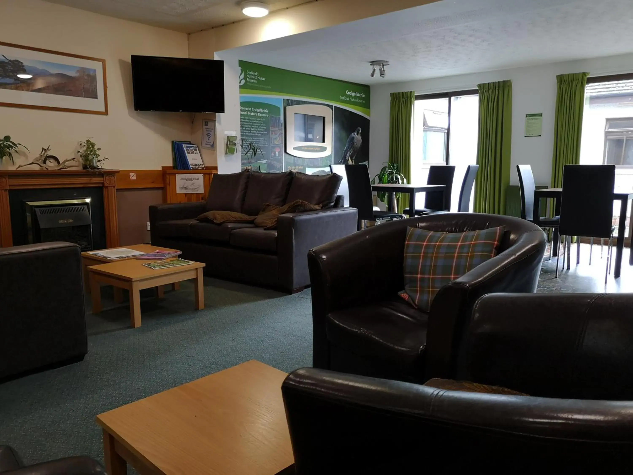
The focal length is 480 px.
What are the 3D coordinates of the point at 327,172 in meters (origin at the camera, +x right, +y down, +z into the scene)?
(0.18, -1.08, 7.92)

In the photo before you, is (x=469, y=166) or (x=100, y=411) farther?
(x=469, y=166)

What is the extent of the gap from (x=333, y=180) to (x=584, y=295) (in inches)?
126

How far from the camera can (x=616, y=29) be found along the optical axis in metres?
5.02

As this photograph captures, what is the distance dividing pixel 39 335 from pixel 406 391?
7.12 feet

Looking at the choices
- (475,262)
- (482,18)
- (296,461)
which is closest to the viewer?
(296,461)

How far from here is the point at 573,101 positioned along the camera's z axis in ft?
21.0

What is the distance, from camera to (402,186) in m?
5.28

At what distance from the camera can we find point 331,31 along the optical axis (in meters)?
4.51

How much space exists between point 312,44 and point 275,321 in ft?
10.8

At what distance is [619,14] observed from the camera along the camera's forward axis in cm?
455

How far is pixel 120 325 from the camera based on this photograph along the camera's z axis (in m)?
3.07

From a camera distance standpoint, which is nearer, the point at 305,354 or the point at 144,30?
the point at 305,354

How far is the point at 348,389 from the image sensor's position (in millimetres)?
685

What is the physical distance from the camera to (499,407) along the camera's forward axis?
0.60 meters

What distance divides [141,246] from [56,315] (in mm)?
1697

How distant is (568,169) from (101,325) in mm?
3952

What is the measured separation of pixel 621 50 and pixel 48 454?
23.0ft

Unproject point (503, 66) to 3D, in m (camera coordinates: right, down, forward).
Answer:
(2.69, -2.46, 6.88)

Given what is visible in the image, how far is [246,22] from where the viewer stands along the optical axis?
16.7 feet

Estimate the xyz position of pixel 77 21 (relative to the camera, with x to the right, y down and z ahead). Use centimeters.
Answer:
(-241, -218, 483)

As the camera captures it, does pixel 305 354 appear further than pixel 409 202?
No

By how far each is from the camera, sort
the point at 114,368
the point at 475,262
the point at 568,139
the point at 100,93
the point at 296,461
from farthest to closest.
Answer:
the point at 568,139 → the point at 100,93 → the point at 114,368 → the point at 475,262 → the point at 296,461
